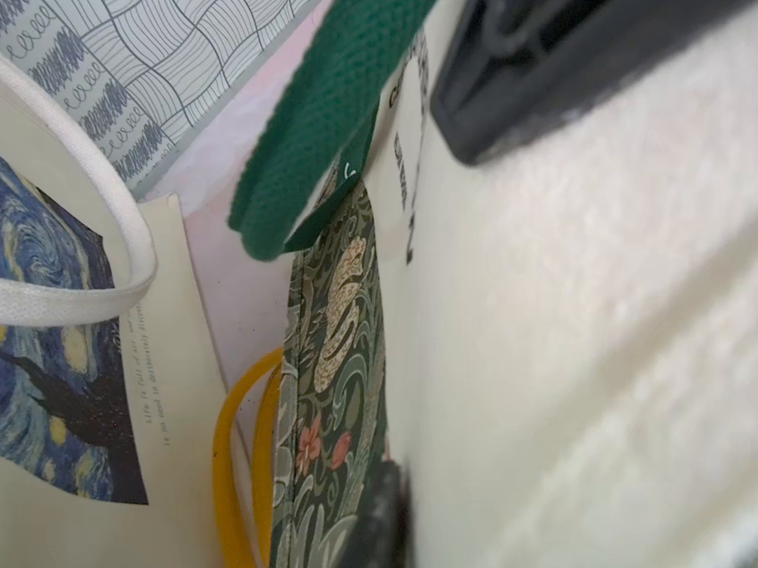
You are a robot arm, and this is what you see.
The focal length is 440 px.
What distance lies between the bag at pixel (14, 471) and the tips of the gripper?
about 19.8 cm
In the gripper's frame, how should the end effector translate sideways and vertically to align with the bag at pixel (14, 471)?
17.3 cm left, 7.5 cm down
